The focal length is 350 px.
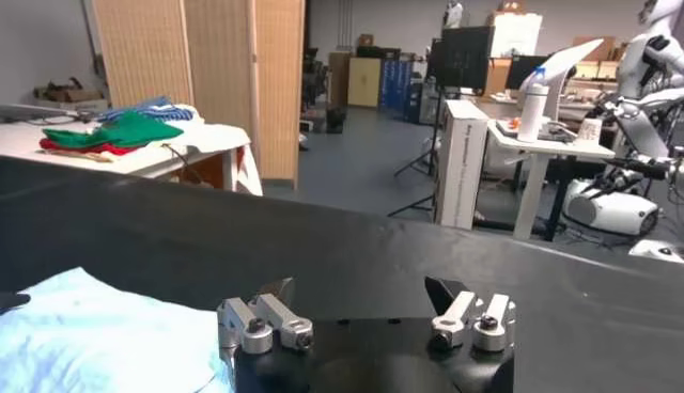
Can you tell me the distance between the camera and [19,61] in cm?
305.4

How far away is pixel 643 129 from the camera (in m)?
2.143

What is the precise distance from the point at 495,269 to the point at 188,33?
7.830 feet

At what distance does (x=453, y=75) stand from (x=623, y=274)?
5.748 ft

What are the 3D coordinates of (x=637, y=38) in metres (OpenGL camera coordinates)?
(1.843, 1.023, -2.189)

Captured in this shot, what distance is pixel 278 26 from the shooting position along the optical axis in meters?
2.370

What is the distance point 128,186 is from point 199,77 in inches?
72.51

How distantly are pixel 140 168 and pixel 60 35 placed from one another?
11.867ft

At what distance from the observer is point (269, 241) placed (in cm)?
52.3

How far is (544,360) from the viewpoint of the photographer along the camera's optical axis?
1.102 ft

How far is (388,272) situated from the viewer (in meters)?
0.463

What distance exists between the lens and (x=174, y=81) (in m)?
2.285

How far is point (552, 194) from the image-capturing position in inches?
119.52

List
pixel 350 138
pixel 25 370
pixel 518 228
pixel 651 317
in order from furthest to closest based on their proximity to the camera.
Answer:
pixel 350 138, pixel 518 228, pixel 651 317, pixel 25 370

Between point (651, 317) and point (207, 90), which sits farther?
point (207, 90)

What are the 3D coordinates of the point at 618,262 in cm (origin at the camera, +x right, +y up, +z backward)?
(39.9, -8.7, -50.7)

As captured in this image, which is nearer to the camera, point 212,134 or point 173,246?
point 173,246

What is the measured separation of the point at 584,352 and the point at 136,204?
2.269 feet

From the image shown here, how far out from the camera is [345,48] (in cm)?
686.4

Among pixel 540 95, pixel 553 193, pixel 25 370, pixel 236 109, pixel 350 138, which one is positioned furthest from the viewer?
pixel 350 138

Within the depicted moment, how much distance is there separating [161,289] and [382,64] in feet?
23.030

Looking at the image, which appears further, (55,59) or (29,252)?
(55,59)

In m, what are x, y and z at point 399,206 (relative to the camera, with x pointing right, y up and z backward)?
(0.425, -0.035, -2.715)
